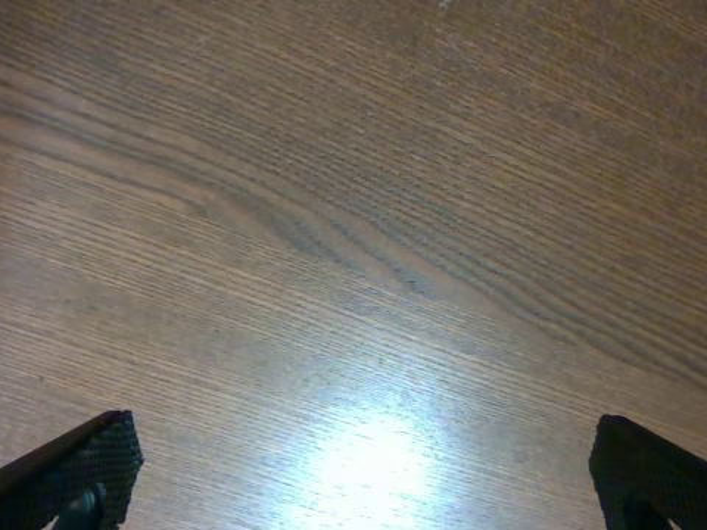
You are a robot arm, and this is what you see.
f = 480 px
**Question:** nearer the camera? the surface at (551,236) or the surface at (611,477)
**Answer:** The surface at (611,477).

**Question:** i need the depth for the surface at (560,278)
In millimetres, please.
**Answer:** Approx. 211 millimeters.

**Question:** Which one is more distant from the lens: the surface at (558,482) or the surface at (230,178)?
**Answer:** The surface at (558,482).

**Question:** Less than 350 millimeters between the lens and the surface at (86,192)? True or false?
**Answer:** True.

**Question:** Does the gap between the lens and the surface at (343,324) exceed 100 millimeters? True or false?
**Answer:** True.

